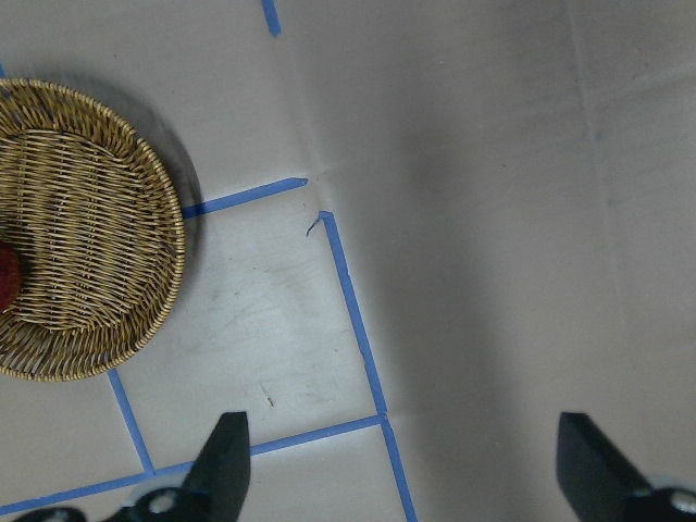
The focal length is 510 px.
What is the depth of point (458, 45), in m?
0.409
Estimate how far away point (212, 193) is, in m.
0.434
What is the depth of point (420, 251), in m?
0.446
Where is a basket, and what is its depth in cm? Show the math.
Location: (90, 212)
Edge pixels: (92, 99), (92, 374)
Apparent size = 374 - 99 = 275 px
Real size ≈ 22.5 cm
Depth = focal length × real size / apparent size = 510 × 22.5 / 275 = 41.7 cm
